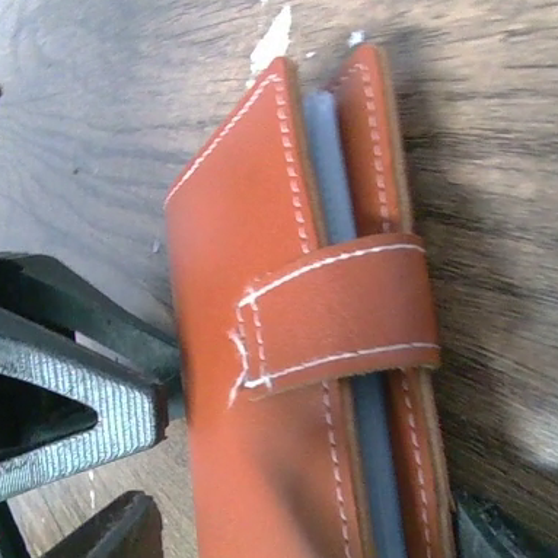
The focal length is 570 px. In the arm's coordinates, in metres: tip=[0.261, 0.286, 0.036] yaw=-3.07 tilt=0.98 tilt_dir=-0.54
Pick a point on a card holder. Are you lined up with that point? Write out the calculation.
Card holder: pixel (287, 313)
Going straight down, the gripper lands at: (311, 525)
Error right in the picture ≈ -0.002 m
Error up in the picture ≈ 0.035 m
Picture right, in the arm's axes = (cos(yaw), sin(yaw)) = (cos(-3.07), sin(-3.07)) = (-0.997, -0.072)
Picture up, in the arm's axes = (-sin(yaw), cos(yaw)) = (0.072, -0.997)
Move = error right · picture right + error up · picture up = -0.002 · (-0.997, -0.072) + 0.035 · (0.072, -0.997) = (0.005, -0.035) m
New position = tip + move = (0.261, 0.286) + (0.005, -0.035) = (0.266, 0.251) m
Distance to move = √(0.005² + (-0.035)²) = 0.035 m
Lined up (within 0.02 m)? 0.035 ≥ 0.02, so no
